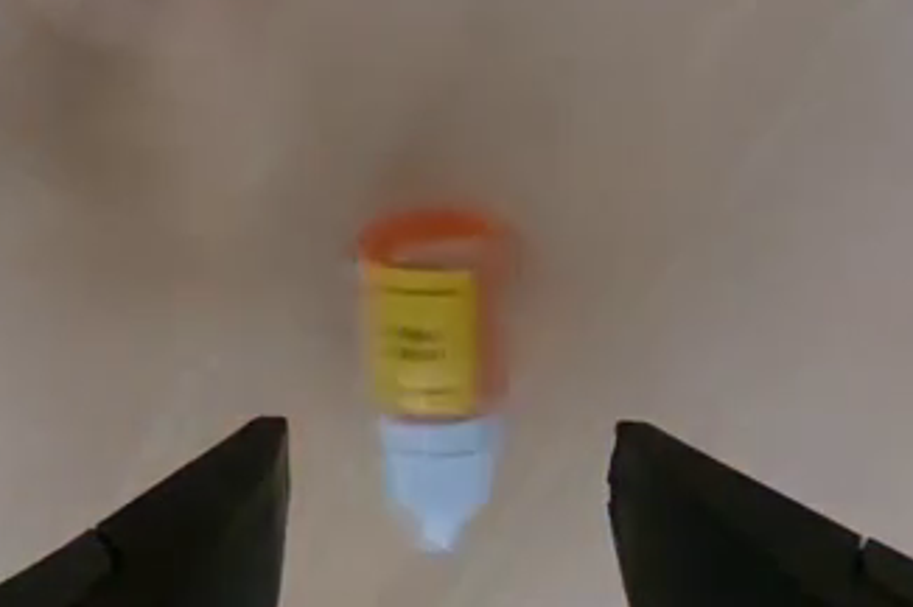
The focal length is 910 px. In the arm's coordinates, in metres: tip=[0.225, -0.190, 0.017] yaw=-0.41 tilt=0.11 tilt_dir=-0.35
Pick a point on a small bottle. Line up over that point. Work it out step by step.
Small bottle: at (429, 250)
Spot straight below the gripper: (412, 376)
Gap right in the image ≈ 0.003 m
Gap up in the image ≈ 0.018 m
Image right, in the arm's axes = (cos(yaw), sin(yaw)) = (cos(-0.41), sin(-0.41)) = (0.917, -0.399)
Image up, in the arm's axes = (-sin(yaw), cos(yaw)) = (0.399, 0.917)
Move = gap right × image right + gap up × image up = 0.003 × (0.917, -0.399) + 0.018 × (0.399, 0.917) = (0.010, 0.015) m
New position = tip + move = (0.225, -0.190) + (0.010, 0.015) = (0.235, -0.175) m
Length of the move = √(0.010² + 0.015²) = 0.018 m
Lined up already (within 0.02 m)? 0.018 < 0.02, so yes
